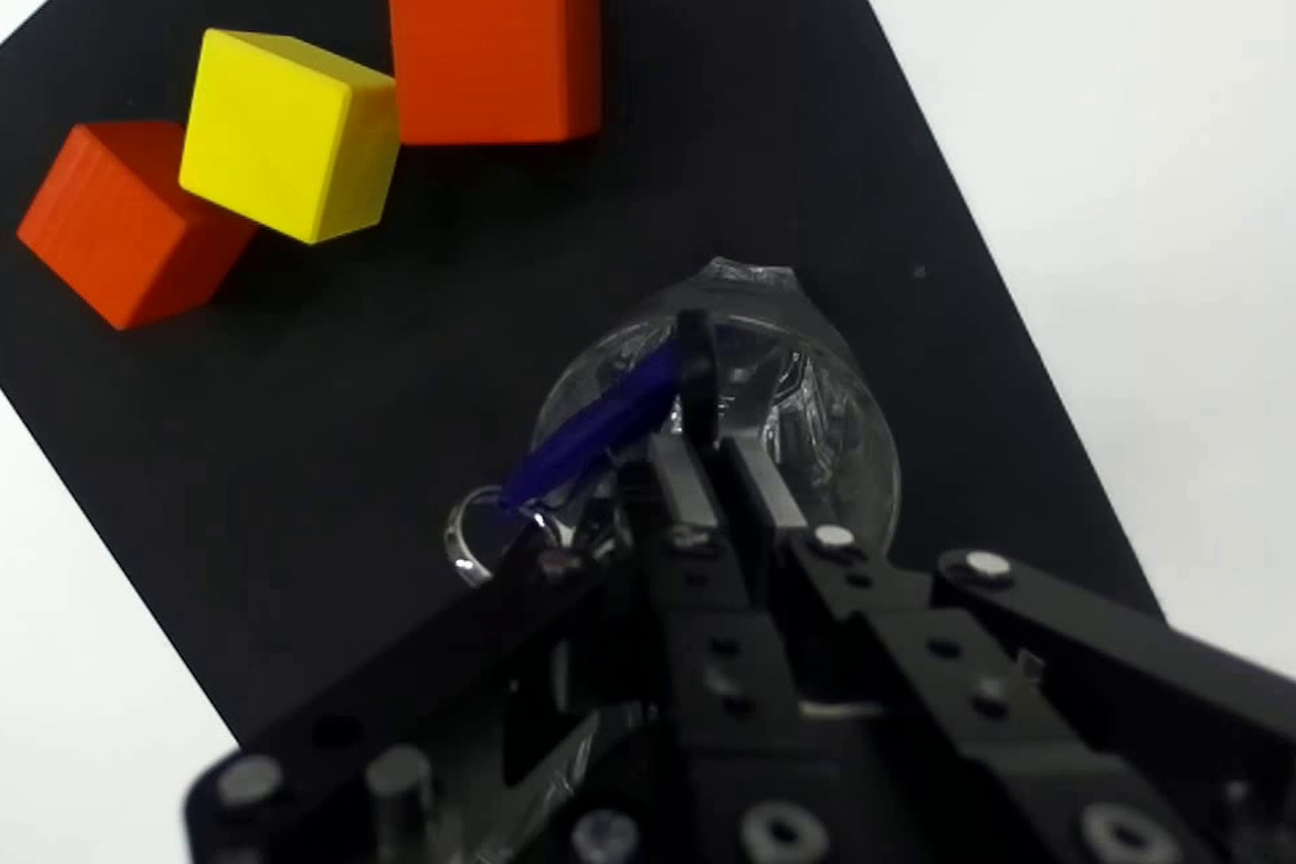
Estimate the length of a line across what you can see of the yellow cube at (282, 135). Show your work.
Real size ≈ 6.5 cm
Opposite edges: (191, 111), (394, 165)
Size in pixels = √((394 − 191)² + (165 − 111)²) = 210 px
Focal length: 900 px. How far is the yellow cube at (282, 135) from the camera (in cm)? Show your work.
Distance = focal length × real size / size in pixels = 900 × 6.5 / 210 = 27.9 cm
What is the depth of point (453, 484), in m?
0.349
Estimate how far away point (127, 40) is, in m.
0.330
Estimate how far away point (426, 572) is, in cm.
36.6
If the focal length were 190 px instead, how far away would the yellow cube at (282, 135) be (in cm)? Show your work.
Distance = focal length × real size / size in pixels = 190 × 6.5 / 210 = 5.9 cm
